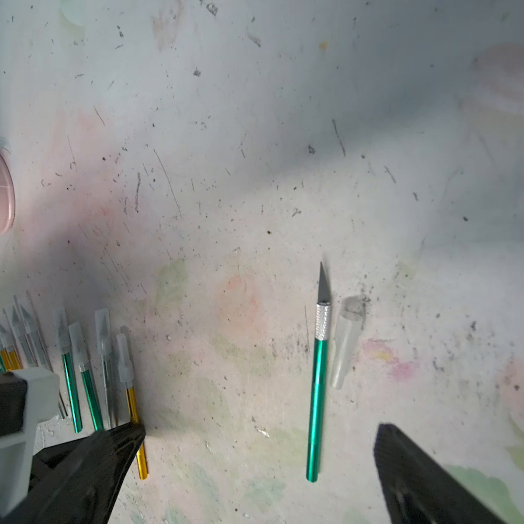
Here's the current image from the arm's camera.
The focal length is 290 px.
tool tip to the translucent whitish protective cap at (351, 317) ... 4 in
